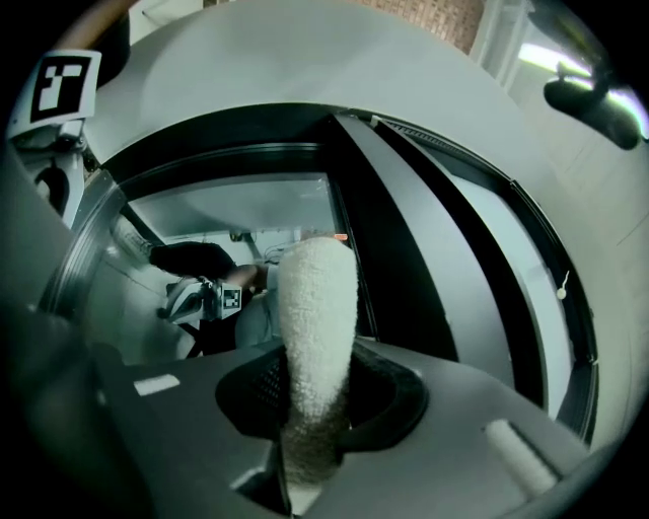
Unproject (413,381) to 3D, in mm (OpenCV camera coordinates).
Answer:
(32, 45, 43)

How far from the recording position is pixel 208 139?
26.0 centimetres

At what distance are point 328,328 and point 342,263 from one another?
3.7 centimetres

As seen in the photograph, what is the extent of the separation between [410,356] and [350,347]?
0.109 ft

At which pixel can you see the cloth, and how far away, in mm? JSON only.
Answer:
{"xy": [316, 314], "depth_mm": 76}

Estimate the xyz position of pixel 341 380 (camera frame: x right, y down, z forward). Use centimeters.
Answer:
(0.8, 6.7, 7.1)

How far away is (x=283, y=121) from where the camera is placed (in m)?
0.267

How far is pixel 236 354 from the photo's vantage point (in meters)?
0.060

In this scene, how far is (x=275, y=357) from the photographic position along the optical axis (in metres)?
0.070

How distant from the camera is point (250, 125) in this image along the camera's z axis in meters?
0.260

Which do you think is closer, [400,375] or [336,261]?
[400,375]

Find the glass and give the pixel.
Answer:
(228, 217)

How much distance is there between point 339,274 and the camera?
0.282 ft

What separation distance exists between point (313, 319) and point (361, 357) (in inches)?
1.34

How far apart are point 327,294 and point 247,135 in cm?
40.9

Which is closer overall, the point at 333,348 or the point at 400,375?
the point at 400,375

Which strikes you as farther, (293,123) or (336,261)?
(293,123)

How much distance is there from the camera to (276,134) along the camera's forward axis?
0.290m

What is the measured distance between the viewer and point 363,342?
0.281ft
